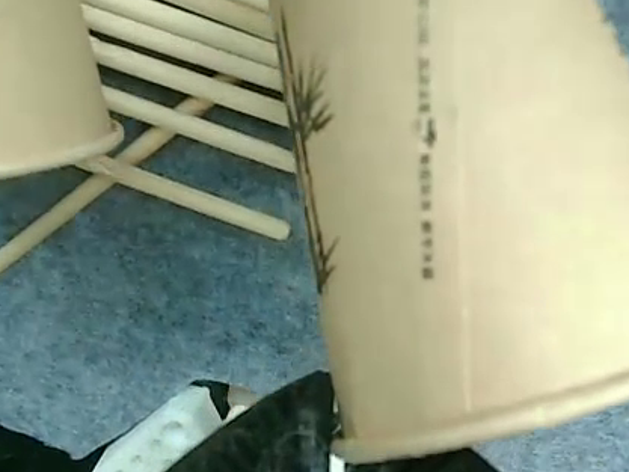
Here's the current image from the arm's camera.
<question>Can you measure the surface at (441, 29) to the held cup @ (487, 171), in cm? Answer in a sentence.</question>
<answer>A string stretched from the surface at (441, 29) to the held cup @ (487, 171) would measure 2.0 cm.</answer>
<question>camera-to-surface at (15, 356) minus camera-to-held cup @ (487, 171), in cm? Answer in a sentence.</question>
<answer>The surface at (15, 356) is more remote from the camera than the held cup @ (487, 171) by 15.3 cm.</answer>
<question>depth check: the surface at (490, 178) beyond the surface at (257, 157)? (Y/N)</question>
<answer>N.</answer>
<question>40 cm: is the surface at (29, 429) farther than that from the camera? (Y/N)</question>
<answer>N.</answer>
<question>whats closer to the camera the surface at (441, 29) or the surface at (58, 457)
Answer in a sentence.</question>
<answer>Between the surface at (441, 29) and the surface at (58, 457), the one more in the foreground is the surface at (441, 29).</answer>
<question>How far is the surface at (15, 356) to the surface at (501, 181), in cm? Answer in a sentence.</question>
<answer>The real-world distance between the surface at (15, 356) and the surface at (501, 181) is approximately 20.3 cm.</answer>
